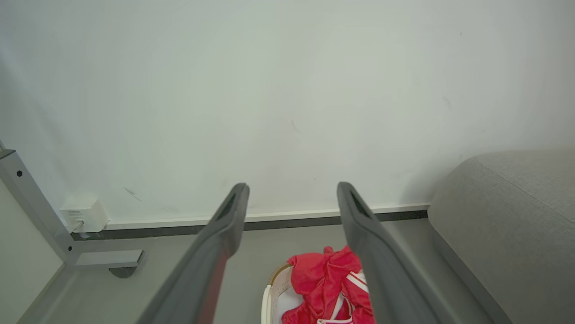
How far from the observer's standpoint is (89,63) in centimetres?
46.4

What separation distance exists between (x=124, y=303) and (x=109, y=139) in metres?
0.426

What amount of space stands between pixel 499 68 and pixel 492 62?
0.034m

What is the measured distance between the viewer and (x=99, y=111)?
518 millimetres

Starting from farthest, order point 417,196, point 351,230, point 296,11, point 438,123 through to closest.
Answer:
1. point 417,196
2. point 438,123
3. point 296,11
4. point 351,230

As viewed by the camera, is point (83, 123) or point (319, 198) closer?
point (83, 123)

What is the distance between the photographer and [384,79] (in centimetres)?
55.6

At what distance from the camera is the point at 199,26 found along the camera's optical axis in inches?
17.97

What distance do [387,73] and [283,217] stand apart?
52.3 cm

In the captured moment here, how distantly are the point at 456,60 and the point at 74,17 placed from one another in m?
0.884

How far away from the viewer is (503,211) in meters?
0.449

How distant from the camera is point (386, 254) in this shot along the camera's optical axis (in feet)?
0.225

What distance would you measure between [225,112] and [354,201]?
20.62 inches

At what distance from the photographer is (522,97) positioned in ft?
2.037

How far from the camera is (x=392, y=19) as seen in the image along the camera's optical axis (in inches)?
19.24

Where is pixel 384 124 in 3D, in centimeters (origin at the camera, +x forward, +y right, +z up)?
(62.2, 27.4, 13.2)

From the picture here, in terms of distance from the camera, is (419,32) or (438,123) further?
(438,123)

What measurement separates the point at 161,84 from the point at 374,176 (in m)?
0.652

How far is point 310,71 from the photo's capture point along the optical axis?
527 mm

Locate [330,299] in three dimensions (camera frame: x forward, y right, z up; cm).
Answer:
(43.3, 8.3, -25.7)

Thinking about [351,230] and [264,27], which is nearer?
[351,230]

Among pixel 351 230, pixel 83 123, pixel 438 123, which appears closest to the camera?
pixel 351 230

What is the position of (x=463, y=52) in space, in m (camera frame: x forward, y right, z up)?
(0.540, 0.447, 0.302)
